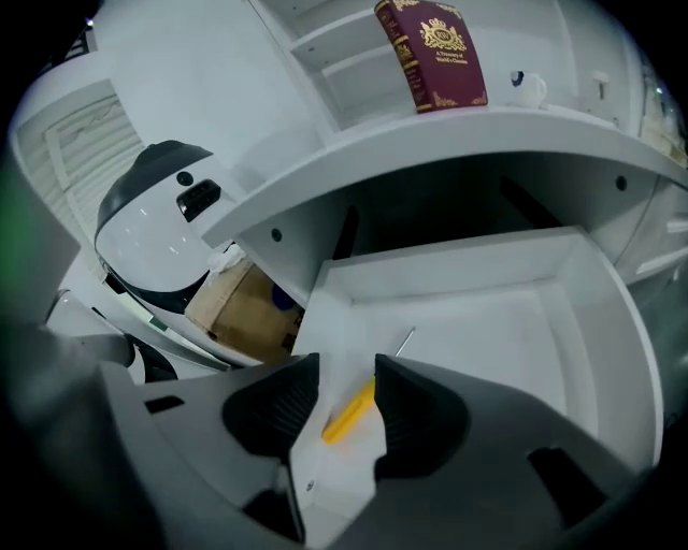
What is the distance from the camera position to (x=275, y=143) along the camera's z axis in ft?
1.514

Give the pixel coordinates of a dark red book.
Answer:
(431, 53)

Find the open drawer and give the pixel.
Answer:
(505, 322)

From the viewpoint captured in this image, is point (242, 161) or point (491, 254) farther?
point (242, 161)

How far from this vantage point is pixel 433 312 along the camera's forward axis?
0.185 m

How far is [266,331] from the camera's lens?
0.847ft

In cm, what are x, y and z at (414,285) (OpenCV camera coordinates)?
(8.2, 1.3, 19.2)

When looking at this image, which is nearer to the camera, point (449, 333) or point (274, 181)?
point (274, 181)

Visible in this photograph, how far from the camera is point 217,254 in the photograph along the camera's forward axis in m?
0.244

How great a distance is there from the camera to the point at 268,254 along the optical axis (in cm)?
15.0

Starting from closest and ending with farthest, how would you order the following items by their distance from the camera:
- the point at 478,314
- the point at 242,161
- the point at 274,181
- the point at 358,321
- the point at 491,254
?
the point at 274,181, the point at 491,254, the point at 478,314, the point at 358,321, the point at 242,161

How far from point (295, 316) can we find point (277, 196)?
288mm

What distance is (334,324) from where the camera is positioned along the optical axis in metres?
0.198

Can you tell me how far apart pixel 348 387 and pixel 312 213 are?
8.92 inches

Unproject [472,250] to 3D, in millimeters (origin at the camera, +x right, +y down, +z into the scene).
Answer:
(123, -24, 136)

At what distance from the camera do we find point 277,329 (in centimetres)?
28.1

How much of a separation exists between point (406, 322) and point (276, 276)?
6.41 inches

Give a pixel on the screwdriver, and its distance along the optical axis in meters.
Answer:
(352, 410), 0.146 meters

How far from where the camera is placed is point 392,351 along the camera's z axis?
0.587 ft

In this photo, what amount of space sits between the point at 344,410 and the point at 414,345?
10.8 cm
